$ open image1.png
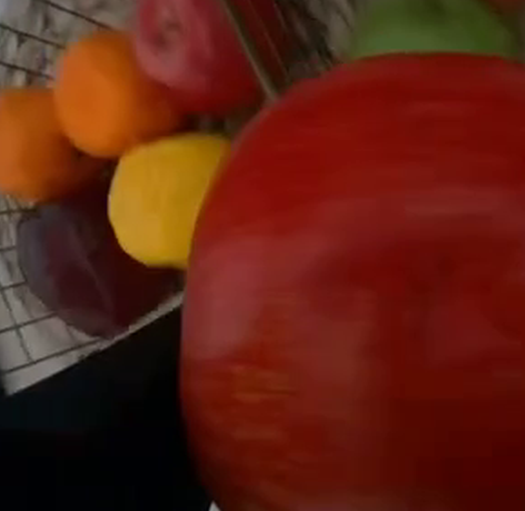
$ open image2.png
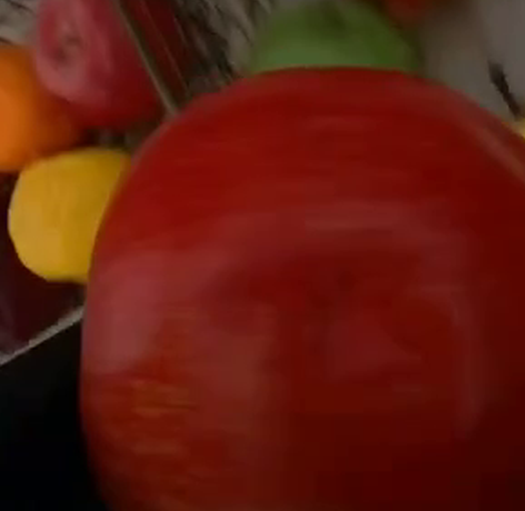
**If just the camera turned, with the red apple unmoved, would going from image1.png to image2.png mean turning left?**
no

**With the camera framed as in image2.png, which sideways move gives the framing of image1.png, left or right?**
left

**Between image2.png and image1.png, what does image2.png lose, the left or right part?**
left

